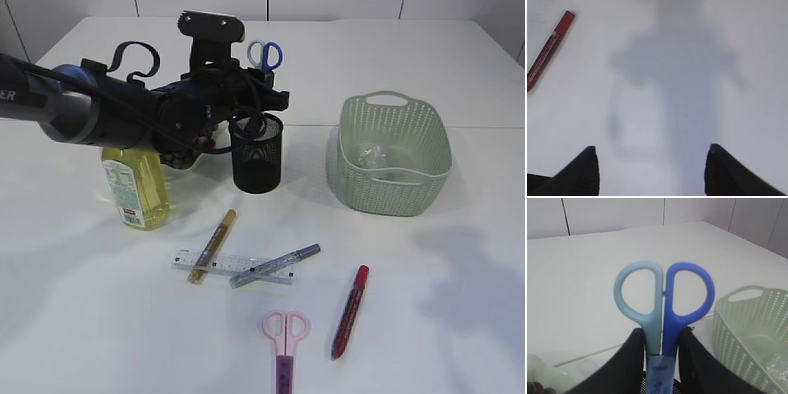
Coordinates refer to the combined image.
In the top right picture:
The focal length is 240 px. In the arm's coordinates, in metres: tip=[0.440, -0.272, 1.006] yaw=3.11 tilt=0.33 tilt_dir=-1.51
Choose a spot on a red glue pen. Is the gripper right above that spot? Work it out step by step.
Red glue pen: at (547, 51)
Going straight down, the gripper lands at: (652, 103)
Offset right in the picture ≈ -0.139 m
Offset up in the picture ≈ 0.069 m
Picture right, in the arm's axes = (cos(yaw), sin(yaw)) = (cos(3.11), sin(3.11)) = (-1.000, 0.032)
Picture up, in the arm's axes = (-sin(yaw), cos(yaw)) = (-0.032, -1.000)
Move = offset right * picture right + offset up * picture up = -0.139 * (-1.000, 0.032) + 0.069 * (-0.032, -1.000) = (0.137, -0.073) m
Target = tip + move = (0.440, -0.272) + (0.137, -0.073) = (0.577, -0.345) m
Length of the move = sqrt(0.137^2 + (-0.073)^2) = 0.155 m
Lined up (within 0.02 m)? 0.155 >= 0.02, so no
